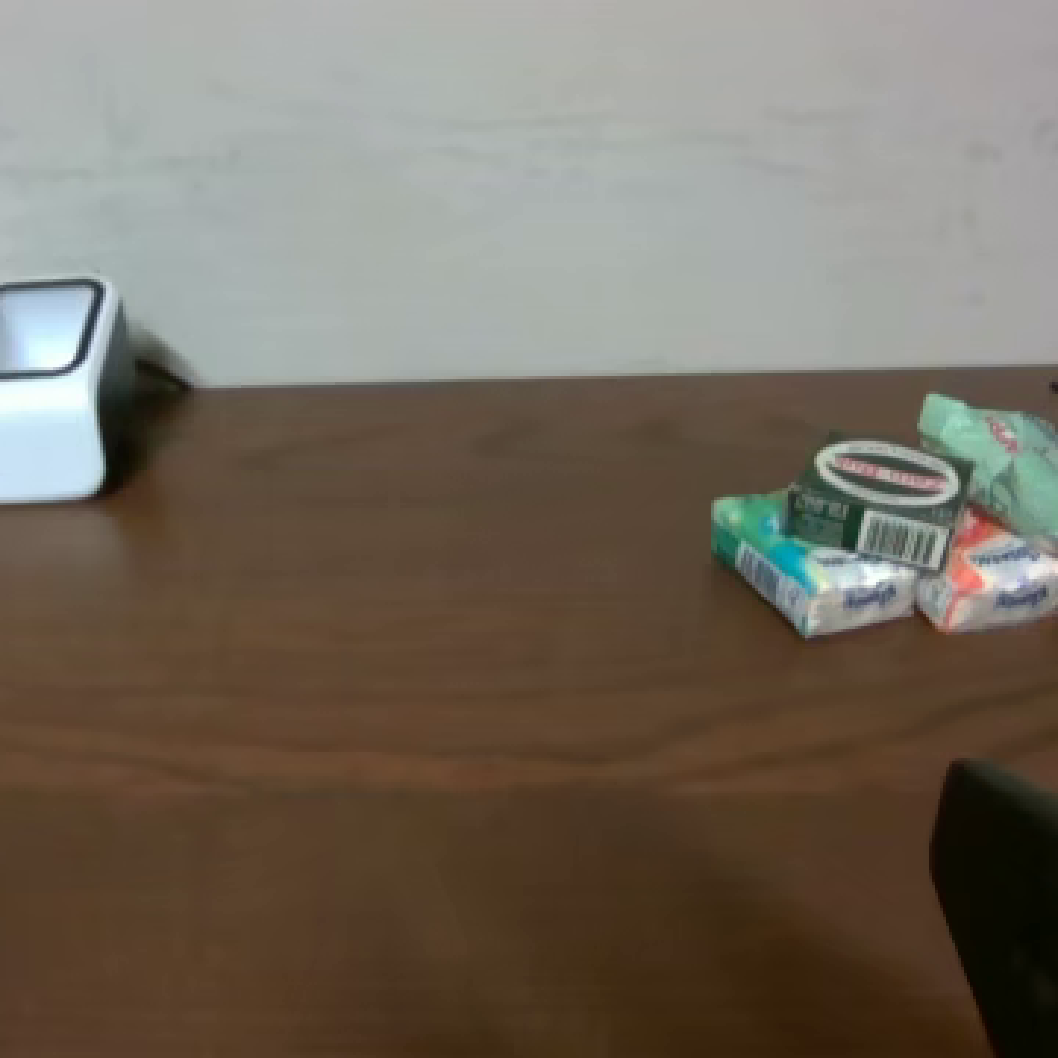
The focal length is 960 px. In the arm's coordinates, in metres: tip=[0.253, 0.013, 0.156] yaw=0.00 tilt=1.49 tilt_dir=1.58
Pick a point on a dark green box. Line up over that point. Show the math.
Dark green box: pixel (877, 495)
Going straight down, the gripper lands: below the image
Gap right in the image ≈ 0.173 m
Gap up in the image ≈ 0.268 m
Image right, in the arm's axes = (cos(yaw), sin(yaw)) = (cos(0.00), sin(0.00)) = (1.000, 0.000)
Image up, in the arm's axes = (-sin(yaw), cos(yaw)) = (0.000, 1.000)
Move = gap right × image right + gap up × image up = 0.173 × (1.000, 0.000) + 0.268 × (0.000, 1.000) = (0.173, 0.268) m
New position = tip + move = (0.253, 0.013) + (0.173, 0.268) = (0.426, 0.281) m
Length of the move = √(0.173² + 0.268²) = 0.319 m
Lined up already (within 0.02 m)? 0.319 ≥ 0.02, so no
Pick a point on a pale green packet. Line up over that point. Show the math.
Pale green packet: pixel (1038, 483)
Going straight down, the gripper lands: below the image
Gap right in the image ≈ 0.251 m
Gap up in the image ≈ 0.290 m
Image right, in the arm's axes = (cos(yaw), sin(yaw)) = (cos(0.00), sin(0.00)) = (1.000, 0.000)
Image up, in the arm's axes = (-sin(yaw), cos(yaw)) = (0.000, 1.000)
Move = gap right × image right + gap up × image up = 0.251 × (1.000, 0.000) + 0.290 × (0.000, 1.000) = (0.251, 0.290) m
New position = tip + move = (0.253, 0.013) + (0.251, 0.290) = (0.504, 0.303) m
Length of the move = √(0.251² + 0.290²) = 0.384 m
Lined up already (within 0.02 m)? 0.384 ≥ 0.02, so no
